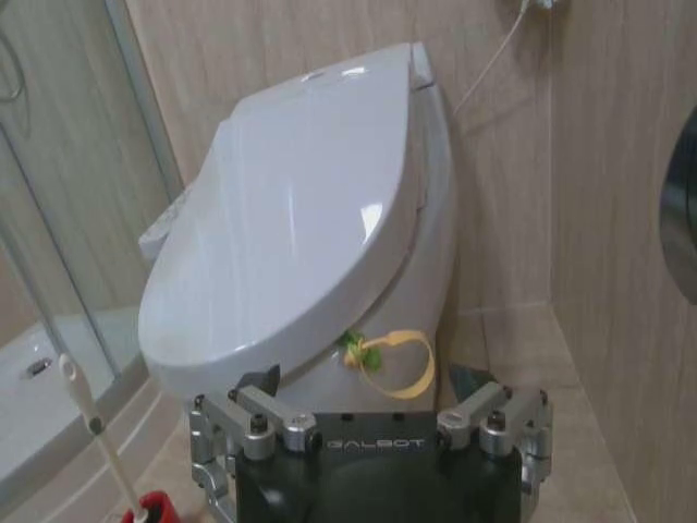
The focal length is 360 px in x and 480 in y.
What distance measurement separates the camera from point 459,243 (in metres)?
1.008

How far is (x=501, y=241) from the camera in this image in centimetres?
97.5

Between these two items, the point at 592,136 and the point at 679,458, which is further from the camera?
the point at 592,136

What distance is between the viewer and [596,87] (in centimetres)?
59.1

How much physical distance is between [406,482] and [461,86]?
0.893 meters

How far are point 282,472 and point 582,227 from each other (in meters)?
0.770

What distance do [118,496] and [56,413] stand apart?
1.169 feet

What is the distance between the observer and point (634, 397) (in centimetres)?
53.5

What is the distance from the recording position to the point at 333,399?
38.1 centimetres

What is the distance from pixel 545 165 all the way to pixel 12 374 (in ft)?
6.110

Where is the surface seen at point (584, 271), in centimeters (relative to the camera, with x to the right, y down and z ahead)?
(47.3, 0.6, 70.9)

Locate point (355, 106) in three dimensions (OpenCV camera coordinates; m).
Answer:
(0.006, -0.189, 0.551)

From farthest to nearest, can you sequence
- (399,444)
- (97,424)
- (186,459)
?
(186,459)
(97,424)
(399,444)

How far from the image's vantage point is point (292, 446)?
0.132 metres

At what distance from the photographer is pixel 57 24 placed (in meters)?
0.876

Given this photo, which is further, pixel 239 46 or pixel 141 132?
pixel 141 132

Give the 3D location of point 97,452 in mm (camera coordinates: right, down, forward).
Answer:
(-617, 337, 847)

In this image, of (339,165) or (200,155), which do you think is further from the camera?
(200,155)

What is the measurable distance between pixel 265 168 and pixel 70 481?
2.459ft

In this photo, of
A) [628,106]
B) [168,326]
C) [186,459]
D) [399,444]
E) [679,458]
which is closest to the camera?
[399,444]

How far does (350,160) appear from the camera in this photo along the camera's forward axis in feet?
1.580

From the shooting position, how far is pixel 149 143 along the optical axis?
1.085 meters

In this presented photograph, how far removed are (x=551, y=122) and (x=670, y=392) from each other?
573 mm
